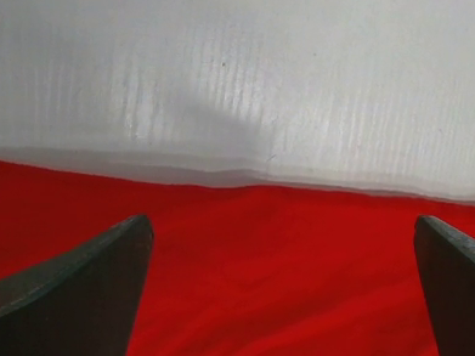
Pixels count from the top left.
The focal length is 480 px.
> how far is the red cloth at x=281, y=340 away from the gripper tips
9.3 centimetres.
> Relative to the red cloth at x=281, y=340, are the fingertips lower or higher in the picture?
Higher.
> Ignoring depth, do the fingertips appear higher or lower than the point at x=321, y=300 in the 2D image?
Higher.
